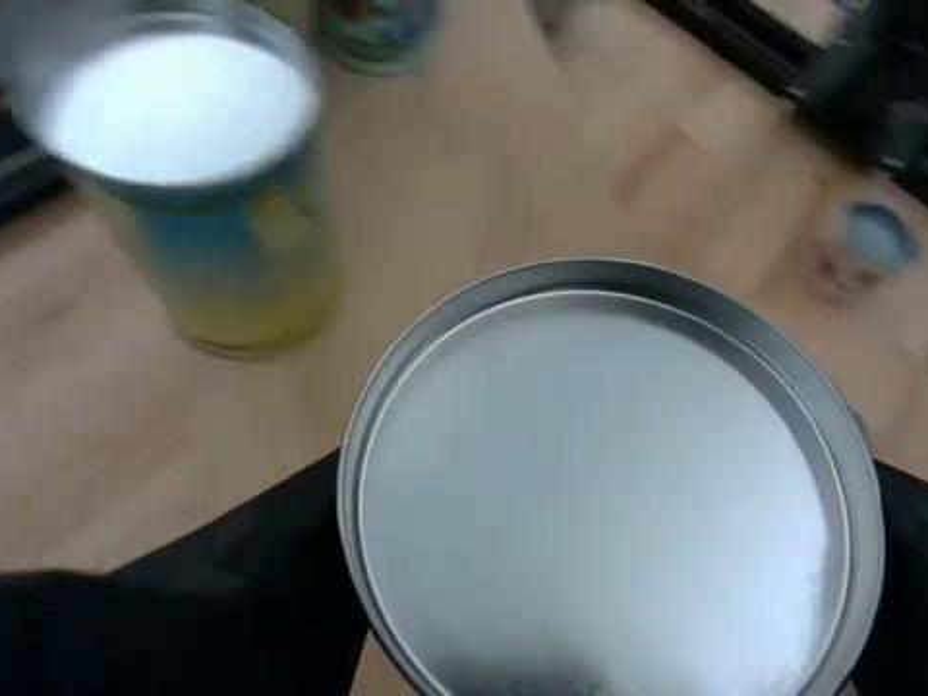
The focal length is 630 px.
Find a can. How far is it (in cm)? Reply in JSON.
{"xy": [209, 209], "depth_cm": 15.7}
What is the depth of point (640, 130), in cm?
54.3
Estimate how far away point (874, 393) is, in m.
0.48
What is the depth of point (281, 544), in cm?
6.6
